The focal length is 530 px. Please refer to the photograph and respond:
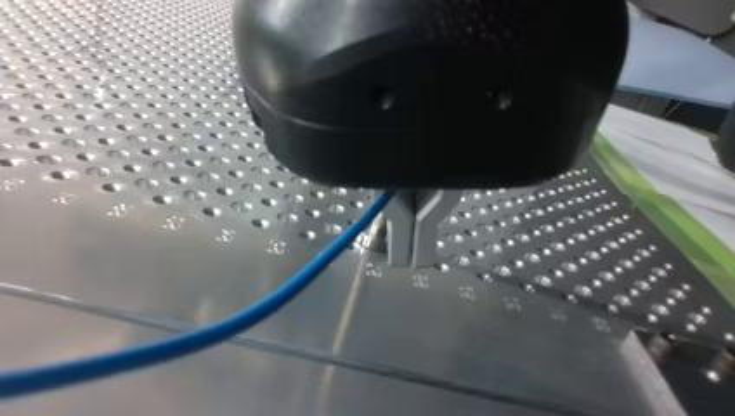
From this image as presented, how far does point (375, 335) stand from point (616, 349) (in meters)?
0.102

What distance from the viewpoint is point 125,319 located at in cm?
15.3

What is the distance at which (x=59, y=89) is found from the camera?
0.283 m

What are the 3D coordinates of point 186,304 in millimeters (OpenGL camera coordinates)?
(-59, -25, -165)

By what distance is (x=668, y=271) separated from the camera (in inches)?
11.46

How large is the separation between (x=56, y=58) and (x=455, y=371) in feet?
1.000

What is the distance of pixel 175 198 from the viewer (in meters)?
0.218

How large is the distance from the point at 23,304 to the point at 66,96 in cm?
17.2

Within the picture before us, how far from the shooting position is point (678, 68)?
961 mm

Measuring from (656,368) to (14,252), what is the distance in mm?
225

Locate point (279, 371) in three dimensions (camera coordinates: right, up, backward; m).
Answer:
(-0.027, -0.042, -0.152)

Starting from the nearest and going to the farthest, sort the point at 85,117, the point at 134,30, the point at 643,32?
the point at 85,117, the point at 134,30, the point at 643,32

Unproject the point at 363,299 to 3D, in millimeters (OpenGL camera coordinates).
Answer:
(-4, -27, -193)

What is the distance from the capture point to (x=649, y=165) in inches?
20.57

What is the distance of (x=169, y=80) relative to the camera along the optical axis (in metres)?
0.344

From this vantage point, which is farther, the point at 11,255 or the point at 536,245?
the point at 536,245

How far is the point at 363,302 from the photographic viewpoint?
19.1cm

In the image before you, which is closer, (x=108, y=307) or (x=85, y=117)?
(x=108, y=307)

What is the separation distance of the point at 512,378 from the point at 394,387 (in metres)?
0.045

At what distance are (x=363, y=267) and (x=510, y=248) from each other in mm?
89

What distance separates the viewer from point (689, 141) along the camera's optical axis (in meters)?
0.746

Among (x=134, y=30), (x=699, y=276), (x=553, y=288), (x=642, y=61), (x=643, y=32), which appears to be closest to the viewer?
(x=553, y=288)
